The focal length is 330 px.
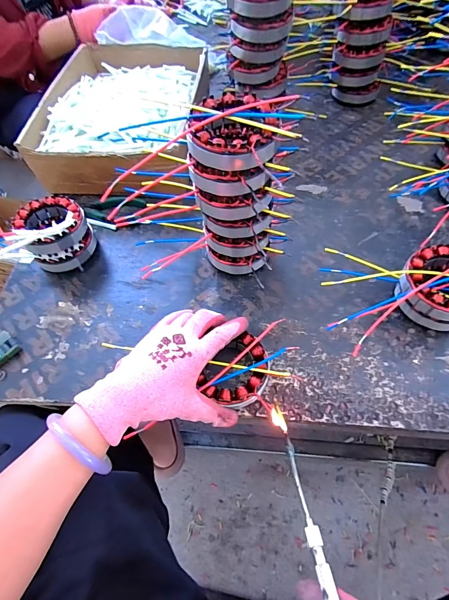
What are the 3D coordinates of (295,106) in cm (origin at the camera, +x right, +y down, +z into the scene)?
(14.2, -38.7, 66.9)

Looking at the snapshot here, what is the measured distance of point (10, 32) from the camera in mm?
673

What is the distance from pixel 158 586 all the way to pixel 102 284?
1.152 feet

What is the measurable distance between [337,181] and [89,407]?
1.594 ft

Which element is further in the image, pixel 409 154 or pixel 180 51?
pixel 180 51

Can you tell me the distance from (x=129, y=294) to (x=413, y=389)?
360mm

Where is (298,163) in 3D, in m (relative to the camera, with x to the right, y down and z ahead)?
(0.127, -0.232, 0.571)

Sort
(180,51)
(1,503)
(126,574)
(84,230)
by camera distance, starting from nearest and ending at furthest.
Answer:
(1,503) < (126,574) < (84,230) < (180,51)

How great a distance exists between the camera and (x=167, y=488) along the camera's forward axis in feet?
2.725

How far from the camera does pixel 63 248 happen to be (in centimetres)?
43.0

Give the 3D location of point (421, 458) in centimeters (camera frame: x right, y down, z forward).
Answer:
(39.5, 31.9, 67.2)

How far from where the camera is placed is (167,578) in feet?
1.165

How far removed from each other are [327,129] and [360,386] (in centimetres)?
48.0

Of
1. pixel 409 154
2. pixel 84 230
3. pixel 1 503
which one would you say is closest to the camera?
pixel 1 503

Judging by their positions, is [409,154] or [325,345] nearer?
[325,345]

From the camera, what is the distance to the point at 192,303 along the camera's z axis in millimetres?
432

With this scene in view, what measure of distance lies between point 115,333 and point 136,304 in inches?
1.80

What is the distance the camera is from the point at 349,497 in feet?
2.568

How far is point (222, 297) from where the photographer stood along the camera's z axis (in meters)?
0.439

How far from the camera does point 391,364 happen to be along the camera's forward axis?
1.243ft

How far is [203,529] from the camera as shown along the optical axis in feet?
2.562

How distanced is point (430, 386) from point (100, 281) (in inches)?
16.80

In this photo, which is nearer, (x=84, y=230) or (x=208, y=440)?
(x=84, y=230)
